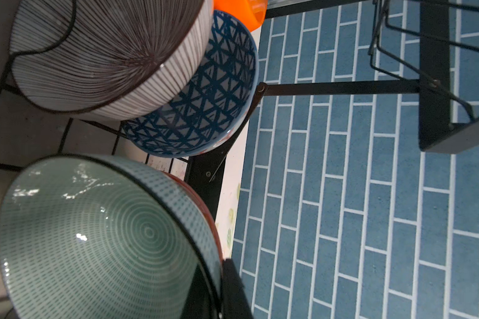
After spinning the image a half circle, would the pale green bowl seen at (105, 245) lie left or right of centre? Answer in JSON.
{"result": "right"}
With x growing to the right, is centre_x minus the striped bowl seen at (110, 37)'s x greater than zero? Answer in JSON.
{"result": "yes"}
